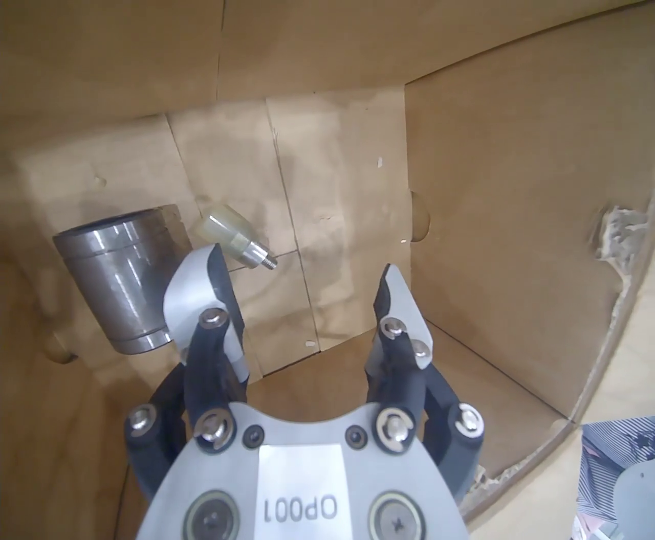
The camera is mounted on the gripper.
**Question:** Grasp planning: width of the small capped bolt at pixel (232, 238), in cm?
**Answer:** 2.8 cm

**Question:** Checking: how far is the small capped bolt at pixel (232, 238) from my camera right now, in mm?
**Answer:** 170 mm

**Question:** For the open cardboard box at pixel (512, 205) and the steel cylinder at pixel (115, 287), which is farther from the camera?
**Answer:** The open cardboard box

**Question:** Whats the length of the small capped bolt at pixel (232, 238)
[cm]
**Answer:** 6.2 cm

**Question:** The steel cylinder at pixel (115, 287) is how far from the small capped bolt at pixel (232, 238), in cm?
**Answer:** 7.4 cm

